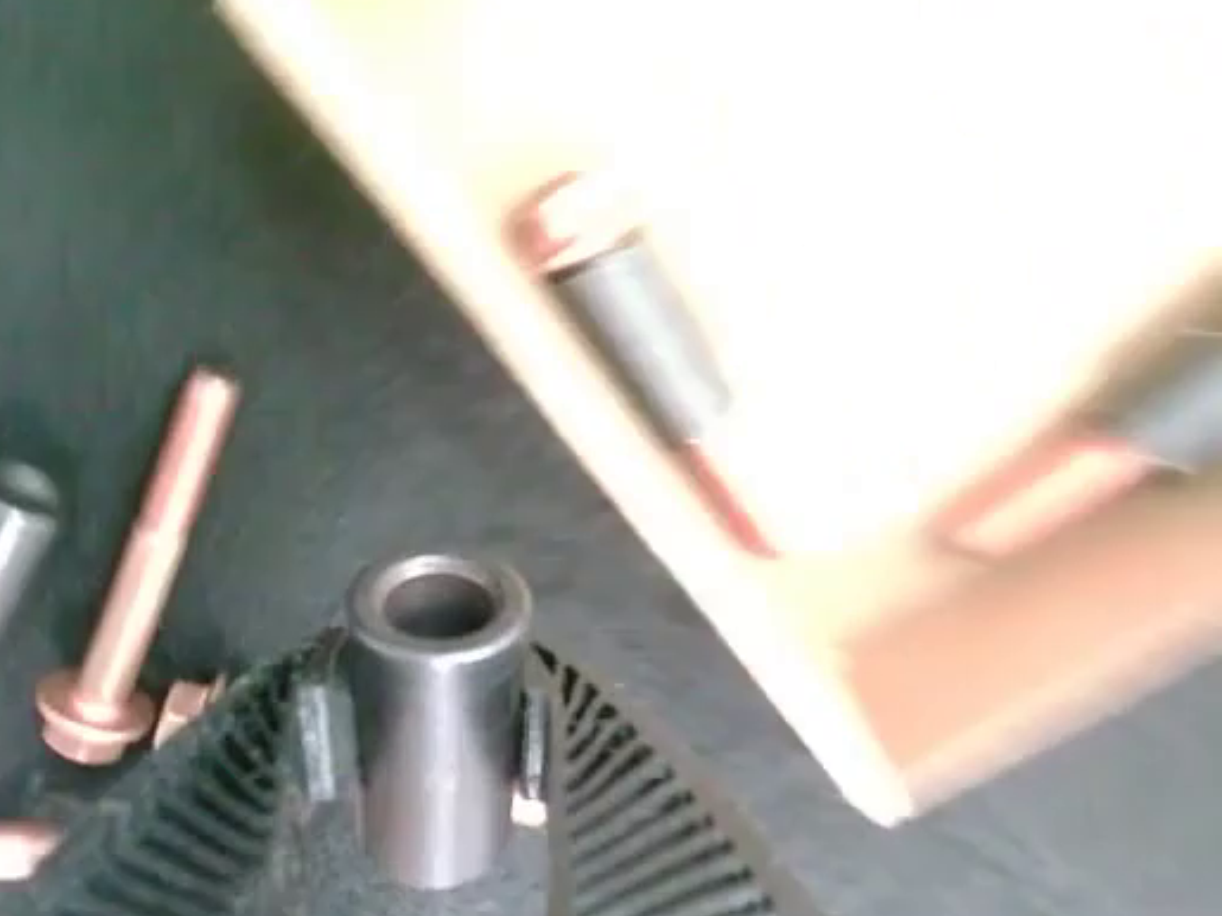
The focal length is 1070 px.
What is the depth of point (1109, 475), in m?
0.187
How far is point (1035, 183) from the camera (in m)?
0.178
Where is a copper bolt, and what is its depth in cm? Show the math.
Position in the image: (96, 713)
Endpoints: (69, 758), (225, 439)
Size in the image = √((225 − 69)² + (758 − 439)²) = 355 px
Physical size ≈ 6.5 cm
Distance = focal length × physical size ÷ size in the image = 1070 × 6.5 ÷ 355 = 19.6 cm
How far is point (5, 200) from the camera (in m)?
0.173
